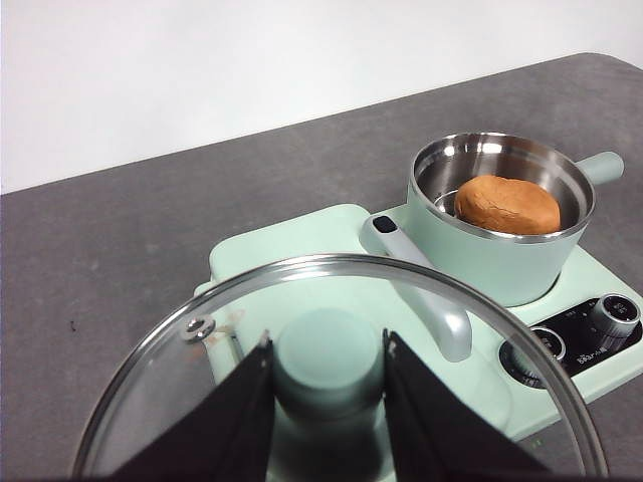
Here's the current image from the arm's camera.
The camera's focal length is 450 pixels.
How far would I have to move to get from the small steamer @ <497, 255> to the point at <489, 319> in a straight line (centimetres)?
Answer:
20.7 cm
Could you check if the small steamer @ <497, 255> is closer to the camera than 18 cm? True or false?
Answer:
false
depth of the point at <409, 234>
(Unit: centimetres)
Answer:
43.2 cm
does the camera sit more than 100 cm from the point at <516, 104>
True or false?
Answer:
false
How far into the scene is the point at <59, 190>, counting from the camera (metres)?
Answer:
0.631 m
